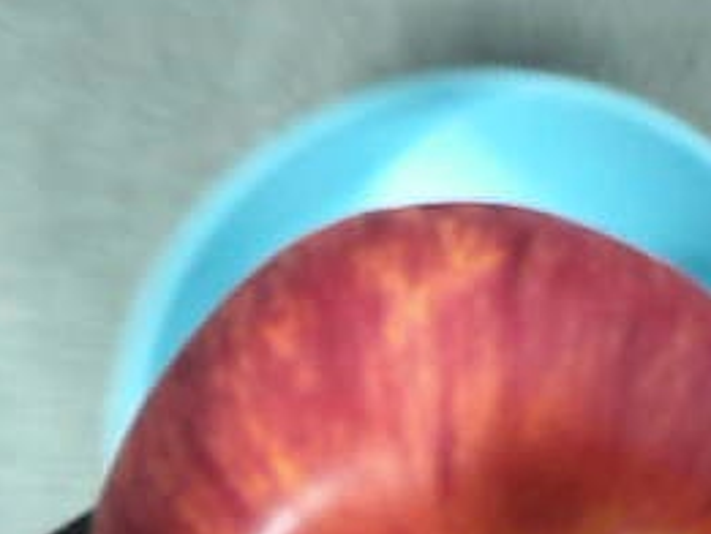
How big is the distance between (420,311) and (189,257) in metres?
0.127

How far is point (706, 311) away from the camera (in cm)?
10.1

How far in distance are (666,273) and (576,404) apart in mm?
17

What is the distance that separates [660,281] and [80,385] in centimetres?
18.3

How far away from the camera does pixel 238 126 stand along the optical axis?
0.260 metres

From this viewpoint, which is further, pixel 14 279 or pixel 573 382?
pixel 14 279

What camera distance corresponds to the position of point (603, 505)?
0.304ft

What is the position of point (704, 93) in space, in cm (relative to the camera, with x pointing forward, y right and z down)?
(25.2, 7.3, -3.6)

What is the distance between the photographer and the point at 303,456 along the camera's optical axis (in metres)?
0.093

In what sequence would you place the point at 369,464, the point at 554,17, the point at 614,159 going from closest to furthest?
the point at 369,464 < the point at 614,159 < the point at 554,17

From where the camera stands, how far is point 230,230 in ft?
0.721

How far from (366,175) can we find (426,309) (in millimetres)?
135

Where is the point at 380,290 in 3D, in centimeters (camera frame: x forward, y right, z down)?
(9.7, 0.2, 0.2)

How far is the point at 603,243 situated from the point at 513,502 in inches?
0.94

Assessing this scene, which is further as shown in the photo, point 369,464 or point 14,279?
point 14,279

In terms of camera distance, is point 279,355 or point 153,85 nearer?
point 279,355

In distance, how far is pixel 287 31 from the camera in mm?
259

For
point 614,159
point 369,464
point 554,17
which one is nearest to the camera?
point 369,464

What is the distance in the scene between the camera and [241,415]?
96 millimetres

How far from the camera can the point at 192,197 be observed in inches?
10.26

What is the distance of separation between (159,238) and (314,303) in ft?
0.548

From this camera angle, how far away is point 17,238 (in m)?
0.263

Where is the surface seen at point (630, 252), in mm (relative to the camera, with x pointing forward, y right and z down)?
(103, 23, -1)
